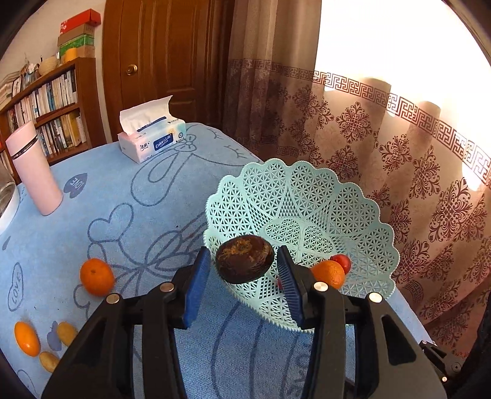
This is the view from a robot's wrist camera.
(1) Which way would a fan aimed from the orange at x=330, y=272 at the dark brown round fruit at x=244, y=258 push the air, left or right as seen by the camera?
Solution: Left.
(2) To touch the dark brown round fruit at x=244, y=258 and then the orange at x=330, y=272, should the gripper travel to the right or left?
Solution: Right.
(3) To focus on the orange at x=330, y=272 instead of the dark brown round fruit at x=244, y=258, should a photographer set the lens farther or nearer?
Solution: Farther.
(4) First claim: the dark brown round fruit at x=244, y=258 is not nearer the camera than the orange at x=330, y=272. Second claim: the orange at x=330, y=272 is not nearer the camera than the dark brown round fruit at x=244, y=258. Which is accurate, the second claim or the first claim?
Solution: The second claim.
